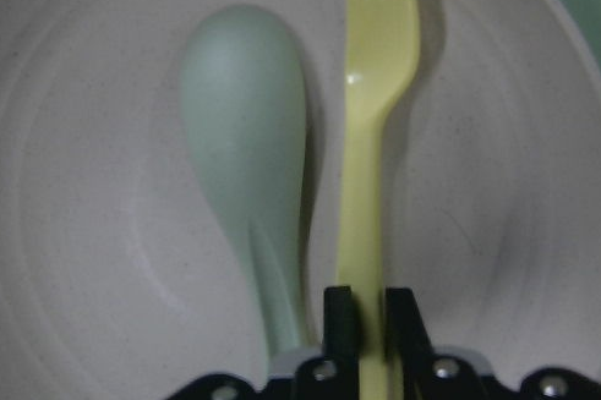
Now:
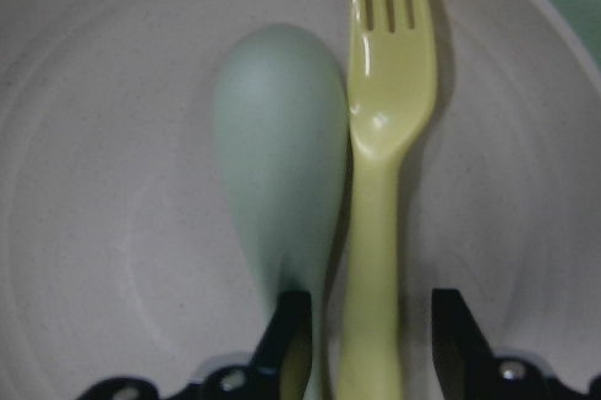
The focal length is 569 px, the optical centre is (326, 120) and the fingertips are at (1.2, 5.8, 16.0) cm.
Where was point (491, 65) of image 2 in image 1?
[478, 29]
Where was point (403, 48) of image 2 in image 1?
[390, 11]
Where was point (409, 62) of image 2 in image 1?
[395, 25]
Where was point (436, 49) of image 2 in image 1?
[419, 12]
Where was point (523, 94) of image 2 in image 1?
[509, 57]
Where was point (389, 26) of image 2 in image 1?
out of view
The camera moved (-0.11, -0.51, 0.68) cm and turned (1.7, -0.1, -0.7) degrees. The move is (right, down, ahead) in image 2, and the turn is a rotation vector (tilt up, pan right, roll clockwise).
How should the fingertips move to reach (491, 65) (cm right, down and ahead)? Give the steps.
Match in image 1: (478, 29)
Lens distortion: small
Without the rotation = (478, 29) rotated by (-1.7, 0.1, 0.7) degrees = (479, 48)
Shift in y = 48 - 65 = -17 px
Pixels from centre = 48 - 120 = -72 px
Depth = (focal length · move down - pixels from centre · move ahead) / shift = (569 · (-0.51) - (-72) · 0.68) / (-17) = (-290.19 - (-48.96)) / (-17) = -241.23 / (-17) = 14.2 cm
Right of the camera = (x - centre x) · depth / focal length = (491 - 326) · 14.2 / 569 = 4.1 cm
Down from the camera = (y - centre y) · depth / focal length = (65 - 120) · 14.2 / 569 = -1.4 cm
From the fingertips = (right, down, depth) - fingertips = (4.1, -1.4, 14.2) - (1.2, 5.8, 16.0) = (2.9, -7.2, -1.8) cm
Would the fingertips close on that exact spot? no
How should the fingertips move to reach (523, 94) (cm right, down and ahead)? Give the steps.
Match in image 1: (509, 57)
Lens distortion: small
Without the rotation = (509, 57) rotated by (-1.7, 0.1, 0.7) degrees = (510, 76)
Shift in y = 76 - 94 = -18 px
Pixels from centre = 76 - 120 = -44 px
Depth = (focal length · move down - pixels from centre · move ahead) / shift = (569 · (-0.51) - (-44) · 0.68) / (-18) = (-290.19 - (-29.92)) / (-18) = -260.27 / (-18) = 14.5 cm
Right of the camera = (x - centre x) · depth / focal length = (523 - 326) · 14.5 / 569 = 5.0 cm
Down from the camera = (y - centre y) · depth / focal length = (94 - 120) · 14.5 / 569 = -0.7 cm
From the fingertips = (right, down, depth) - fingertips = (5.0, -0.7, 14.5) - (1.2, 5.8, 16.0) = (3.8, -6.5, -1.5) cm
Would the fingertips close on that exact spot? no
